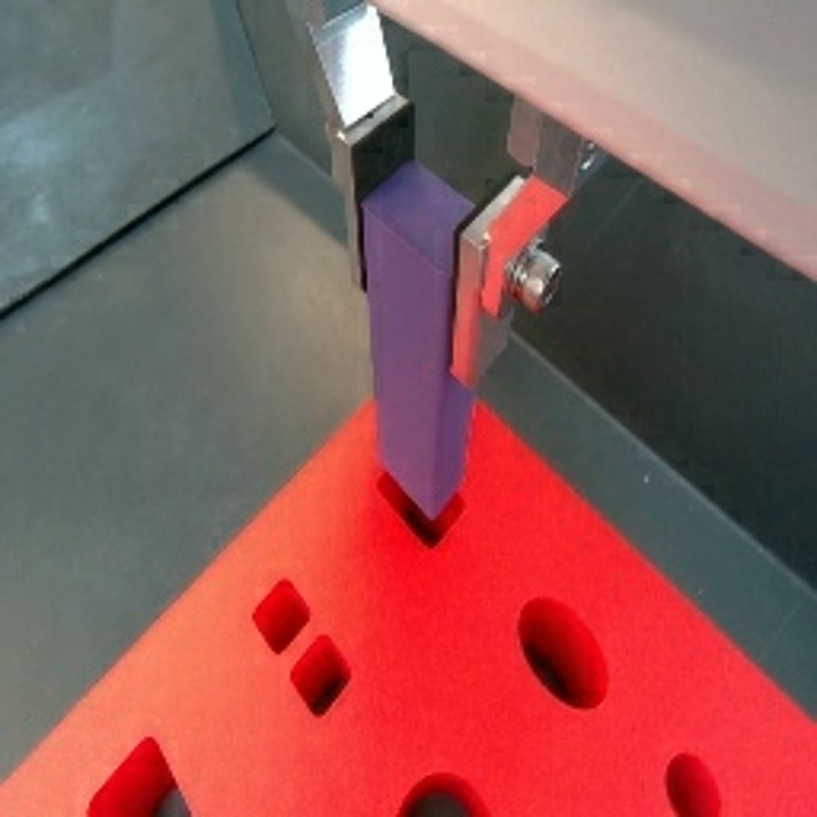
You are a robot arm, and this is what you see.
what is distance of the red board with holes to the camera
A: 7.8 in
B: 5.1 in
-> A
